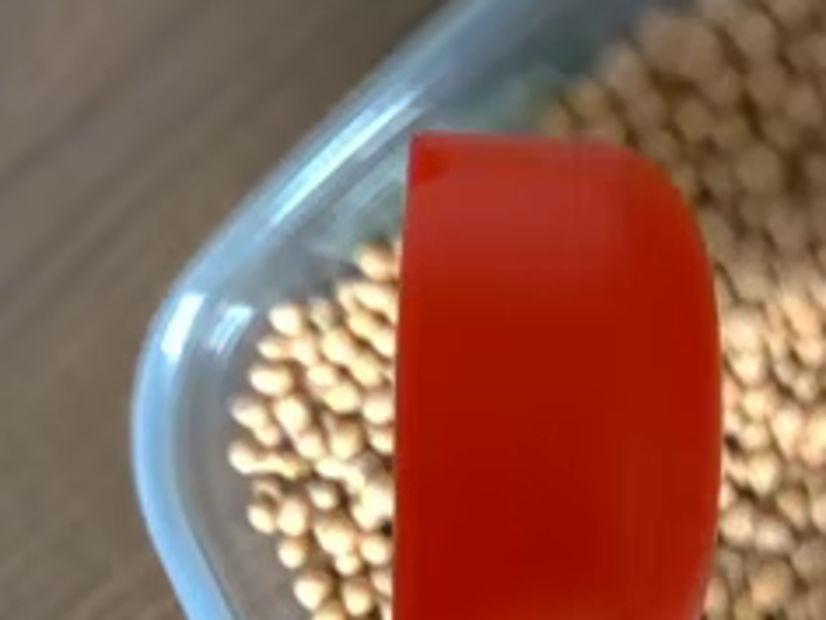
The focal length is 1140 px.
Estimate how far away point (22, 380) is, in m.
0.309
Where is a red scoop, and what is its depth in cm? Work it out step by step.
Location: (558, 317)
Endpoints: (396, 501), (714, 510)
Size in the image = √((714 − 396)² + (510 − 501)²) = 318 px
Real size ≈ 2.8 cm
Distance = focal length × real size ÷ size in the image = 1140 × 2.8 ÷ 318 = 10.0 cm
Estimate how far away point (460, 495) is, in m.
0.092
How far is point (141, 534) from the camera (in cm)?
29.3
